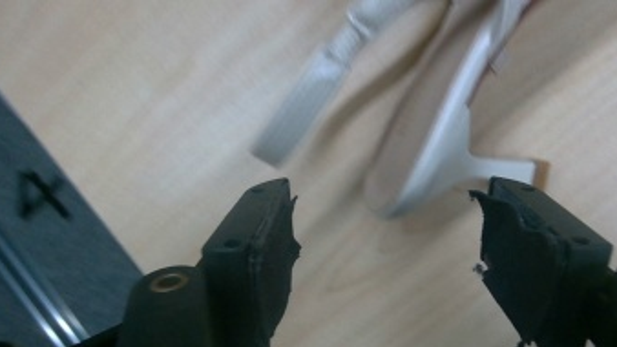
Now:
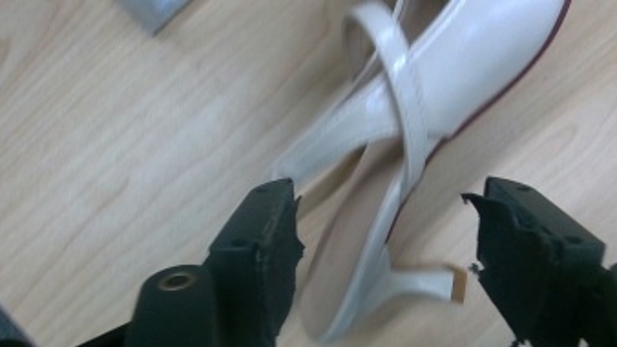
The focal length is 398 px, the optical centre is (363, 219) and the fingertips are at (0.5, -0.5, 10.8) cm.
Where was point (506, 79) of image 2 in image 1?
out of view
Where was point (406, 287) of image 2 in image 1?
[482, 172]
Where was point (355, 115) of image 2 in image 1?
out of view
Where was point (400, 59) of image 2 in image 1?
out of view
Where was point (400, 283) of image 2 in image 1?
[476, 168]
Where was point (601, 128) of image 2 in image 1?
out of view
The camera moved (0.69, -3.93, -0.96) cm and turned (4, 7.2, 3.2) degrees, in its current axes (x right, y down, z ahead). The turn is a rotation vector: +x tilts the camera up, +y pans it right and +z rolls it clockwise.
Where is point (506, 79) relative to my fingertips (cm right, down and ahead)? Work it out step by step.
In image 1: out of view, so can't triangulate
Estimated depth ~ 13.8 cm
Right of the camera = (x - centre x) * depth / focal length = (506 - 363) * 13.8 / 398 = 5.0 cm
Down from the camera = (y - centre y) * depth / focal length = (79 - 219) * 13.8 / 398 = -4.9 cm
From the fingertips = (right, down, depth) - fingertips = (5.0, -4.9, 13.8) - (0.5, -0.5, 10.8) = (4.5, -4.4, 3.0) cm
Would the fingertips close on that exact spot? no
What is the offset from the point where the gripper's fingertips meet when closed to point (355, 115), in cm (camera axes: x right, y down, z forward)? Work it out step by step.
In image 1: out of view, so can't triangulate
Estimated depth ~ 12.9 cm
Right of the camera = (x - centre x) * depth / focal length = (355 - 363) * 12.9 / 398 = -0.3 cm
Down from the camera = (y - centre y) * depth / focal length = (115 - 219) * 12.9 / 398 = -3.4 cm
From the fingertips = (right, down, depth) - fingertips = (-0.3, -3.4, 12.9) - (0.5, -0.5, 10.8) = (-0.8, -2.9, 2.1) cm
Would the fingertips close on that exact spot? no
